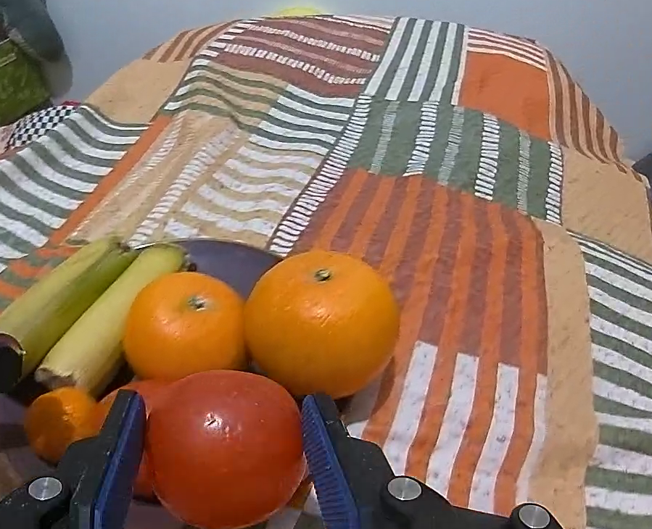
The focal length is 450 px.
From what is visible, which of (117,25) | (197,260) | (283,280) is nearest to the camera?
(283,280)

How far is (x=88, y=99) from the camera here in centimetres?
43.1

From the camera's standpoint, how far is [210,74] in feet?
1.475

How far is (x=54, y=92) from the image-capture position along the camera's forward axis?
4.670ft

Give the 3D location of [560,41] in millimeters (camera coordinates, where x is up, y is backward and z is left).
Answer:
(638, -1061, -721)

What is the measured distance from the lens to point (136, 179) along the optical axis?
0.354 meters

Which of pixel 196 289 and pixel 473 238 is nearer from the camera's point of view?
pixel 196 289

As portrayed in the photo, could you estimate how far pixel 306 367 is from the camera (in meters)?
0.174

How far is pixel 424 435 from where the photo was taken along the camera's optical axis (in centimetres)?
19.5

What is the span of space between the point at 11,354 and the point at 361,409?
0.153m

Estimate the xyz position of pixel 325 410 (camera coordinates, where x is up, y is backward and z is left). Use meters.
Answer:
(-0.035, -0.105, -0.001)

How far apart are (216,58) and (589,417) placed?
0.495 meters

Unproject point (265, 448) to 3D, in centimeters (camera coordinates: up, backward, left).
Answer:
(-4.5, -10.4, 1.4)

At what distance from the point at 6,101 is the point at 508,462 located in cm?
164.2

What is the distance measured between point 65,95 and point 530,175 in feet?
5.458

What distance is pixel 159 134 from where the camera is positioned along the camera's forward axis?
40.5 cm

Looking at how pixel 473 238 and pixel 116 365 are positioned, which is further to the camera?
pixel 473 238

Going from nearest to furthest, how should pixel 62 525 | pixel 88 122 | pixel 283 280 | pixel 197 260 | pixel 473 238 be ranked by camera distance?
1. pixel 62 525
2. pixel 283 280
3. pixel 197 260
4. pixel 473 238
5. pixel 88 122

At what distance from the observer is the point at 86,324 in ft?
0.662

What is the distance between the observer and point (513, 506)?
170mm

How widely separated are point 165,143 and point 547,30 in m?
1.186

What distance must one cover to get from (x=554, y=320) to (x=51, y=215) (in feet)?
1.295

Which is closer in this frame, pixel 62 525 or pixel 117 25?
pixel 62 525
